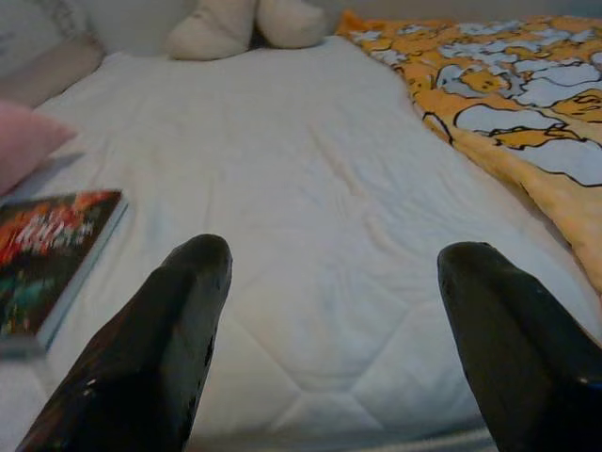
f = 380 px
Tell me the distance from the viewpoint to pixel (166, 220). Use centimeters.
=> 42.0 centimetres
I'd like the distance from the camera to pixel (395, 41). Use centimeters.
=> 105.6 centimetres
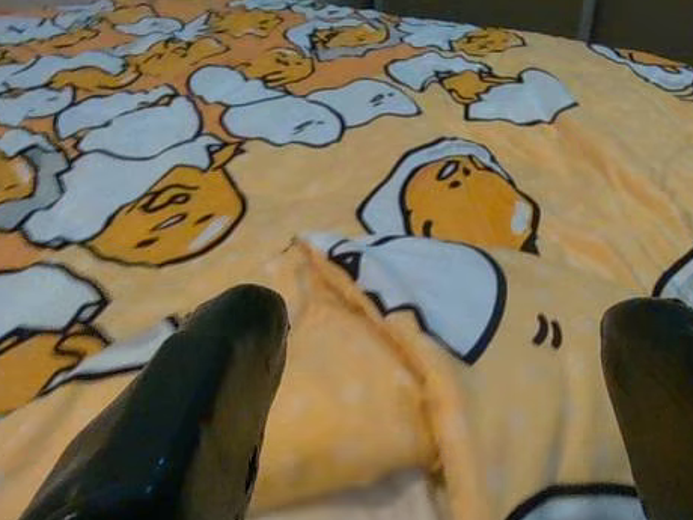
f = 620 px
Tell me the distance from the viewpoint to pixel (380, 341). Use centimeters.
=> 30.0 centimetres
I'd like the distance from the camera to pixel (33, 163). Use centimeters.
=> 56.3 centimetres
